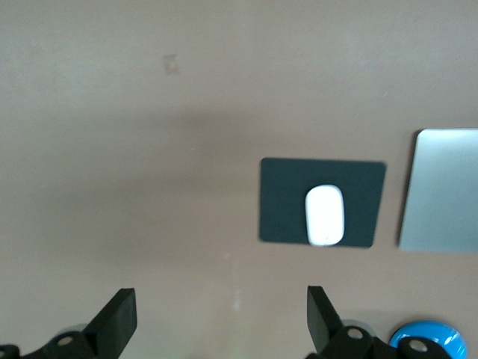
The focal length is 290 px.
**Question:** How wide is the white oval mouse from the gripper's point of view? Reply in plain English.
**Answer:** 0.063 m

